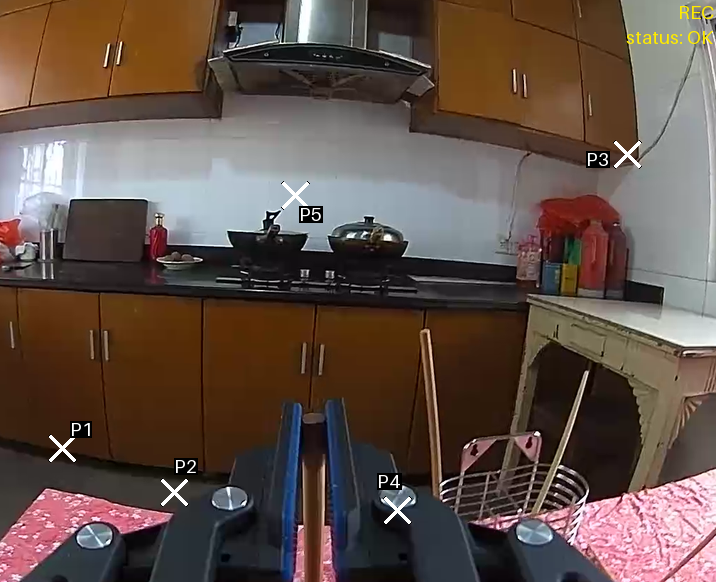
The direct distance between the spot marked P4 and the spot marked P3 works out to 2.28m.
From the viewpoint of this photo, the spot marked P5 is 1.94m away.
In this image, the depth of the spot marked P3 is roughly 1.78m.
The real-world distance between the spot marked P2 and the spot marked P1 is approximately 0.52m.
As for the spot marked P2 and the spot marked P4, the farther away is the spot marked P2.
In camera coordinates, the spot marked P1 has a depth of 1.37m.
